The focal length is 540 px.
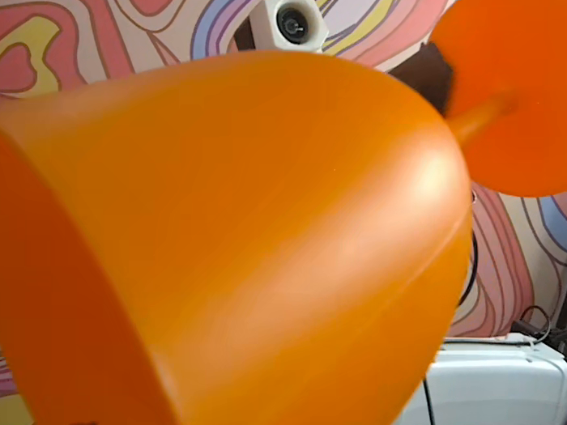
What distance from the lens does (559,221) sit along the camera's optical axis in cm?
77.7

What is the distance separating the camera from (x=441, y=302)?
0.122 metres

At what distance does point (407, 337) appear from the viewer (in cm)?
11.3

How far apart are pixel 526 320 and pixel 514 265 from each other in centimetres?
8.3

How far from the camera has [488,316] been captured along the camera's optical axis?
786 mm

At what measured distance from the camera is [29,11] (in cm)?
63.3

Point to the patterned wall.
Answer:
(37, 7)

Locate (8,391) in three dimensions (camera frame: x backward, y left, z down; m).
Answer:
(-0.708, 0.332, 0.198)

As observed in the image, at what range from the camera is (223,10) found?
0.654 meters

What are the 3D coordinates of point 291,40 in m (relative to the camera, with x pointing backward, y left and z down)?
(-0.282, -0.005, -0.087)

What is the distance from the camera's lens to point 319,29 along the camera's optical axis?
0.930 feet

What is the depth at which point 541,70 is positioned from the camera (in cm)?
17.5
